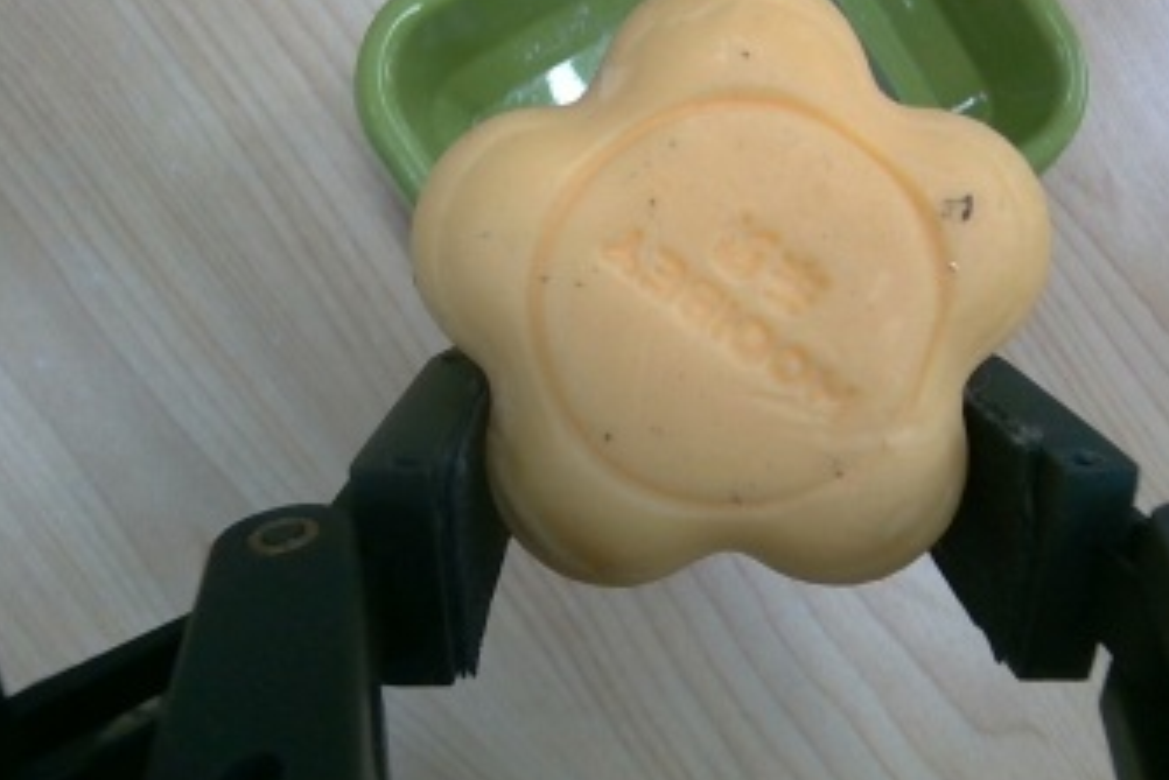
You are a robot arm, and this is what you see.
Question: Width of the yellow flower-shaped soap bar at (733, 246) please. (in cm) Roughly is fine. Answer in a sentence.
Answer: For the yellow flower-shaped soap bar at (733, 246), the width is 6 cm.

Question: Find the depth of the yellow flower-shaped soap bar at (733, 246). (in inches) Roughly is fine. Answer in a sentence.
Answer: Along the camera's viewing axis, the yellow flower-shaped soap bar at (733, 246) is 3 in out.

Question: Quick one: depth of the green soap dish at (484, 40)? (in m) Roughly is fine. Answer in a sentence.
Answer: Looking through the camera, the green soap dish at (484, 40) is about 0.14 m away.

